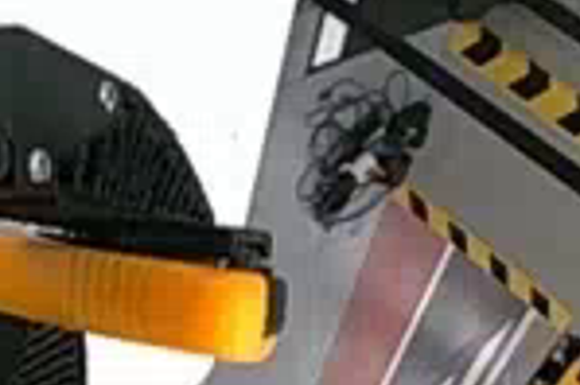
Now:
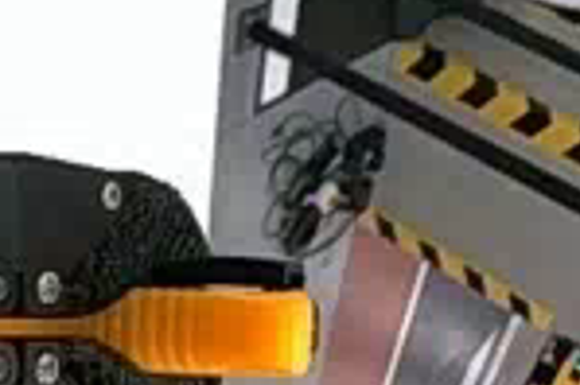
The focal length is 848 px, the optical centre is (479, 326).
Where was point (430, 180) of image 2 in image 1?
[469, 165]
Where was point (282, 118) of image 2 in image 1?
[331, 83]
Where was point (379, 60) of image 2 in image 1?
[435, 38]
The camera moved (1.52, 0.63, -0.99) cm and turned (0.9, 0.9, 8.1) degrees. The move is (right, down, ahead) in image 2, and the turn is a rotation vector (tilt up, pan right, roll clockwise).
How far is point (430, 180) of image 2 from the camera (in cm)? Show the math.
In image 1: (469, 165)
Lens distortion: small
With the camera's turn undone = (469, 165) rotated by (-0.9, -0.9, -8.1) degrees = (434, 183)
Parallax in x = 434 − 430 = 4 px, too small to triangulate
Estimated depth ≈ 278.8 cm
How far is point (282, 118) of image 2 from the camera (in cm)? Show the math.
In image 1: (331, 83)
Lens distortion: small
With the camera's turn undone = (331, 83) rotated by (-0.9, -0.9, -8.1) degrees = (286, 121)
Parallax in x = 286 − 282 = 4 px, too small to triangulate
Estimated depth ≈ 222.0 cm
